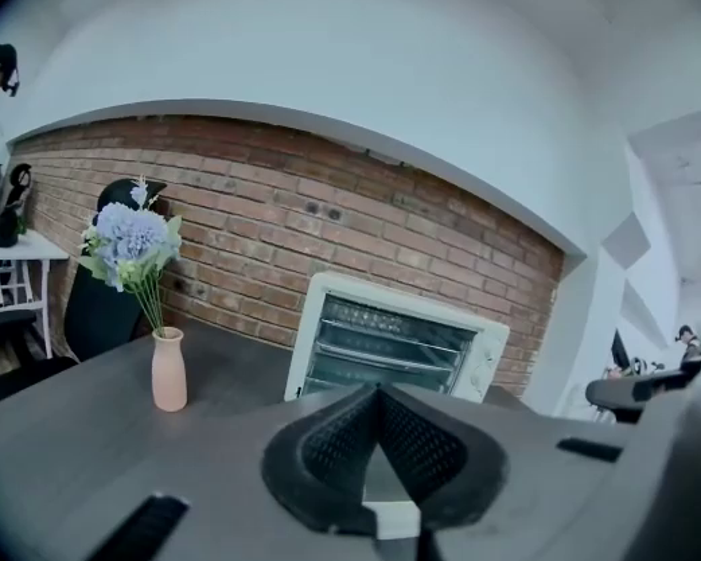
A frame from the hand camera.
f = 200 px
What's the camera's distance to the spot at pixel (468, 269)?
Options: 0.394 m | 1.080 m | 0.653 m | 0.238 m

0.653 m

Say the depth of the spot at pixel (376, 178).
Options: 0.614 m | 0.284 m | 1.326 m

0.614 m

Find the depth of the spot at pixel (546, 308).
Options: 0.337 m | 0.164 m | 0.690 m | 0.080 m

0.690 m

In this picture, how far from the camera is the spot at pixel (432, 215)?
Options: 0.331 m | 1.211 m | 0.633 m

0.633 m

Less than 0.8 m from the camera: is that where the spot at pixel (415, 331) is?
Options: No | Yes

Yes

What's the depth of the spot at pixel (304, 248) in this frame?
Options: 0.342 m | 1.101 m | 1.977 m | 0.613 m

0.613 m

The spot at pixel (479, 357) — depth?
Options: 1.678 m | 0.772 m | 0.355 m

0.355 m

